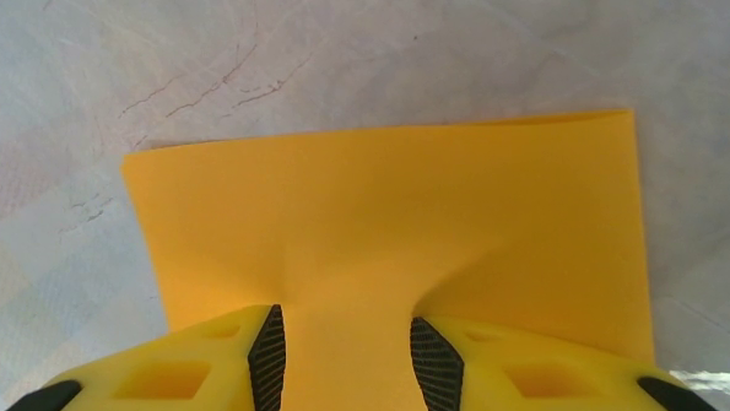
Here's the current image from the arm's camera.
lateral correction for the paper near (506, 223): Right
distance from camera to the paper: 0.07 m
the paper vertical displacement from gripper boresight, wrist camera: 0.03 m up
